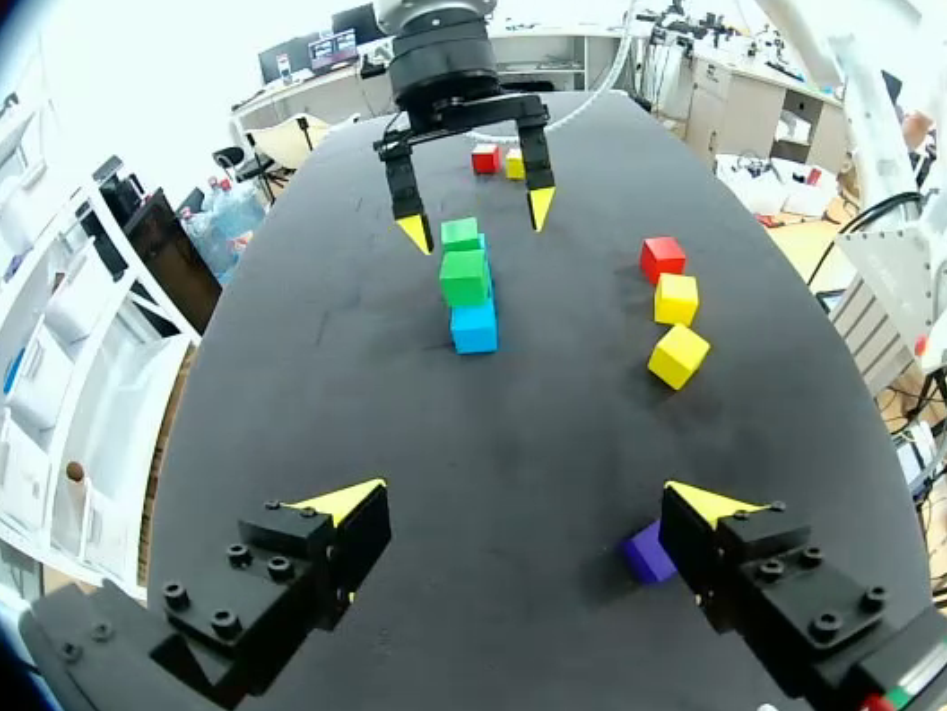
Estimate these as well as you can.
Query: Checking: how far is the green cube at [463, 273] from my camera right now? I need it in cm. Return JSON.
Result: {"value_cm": 25.8}
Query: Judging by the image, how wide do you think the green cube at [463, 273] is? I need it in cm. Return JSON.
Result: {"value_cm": 3.4}
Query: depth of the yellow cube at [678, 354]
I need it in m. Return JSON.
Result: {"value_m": 0.246}
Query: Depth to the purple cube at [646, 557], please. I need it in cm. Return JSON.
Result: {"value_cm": 17.0}
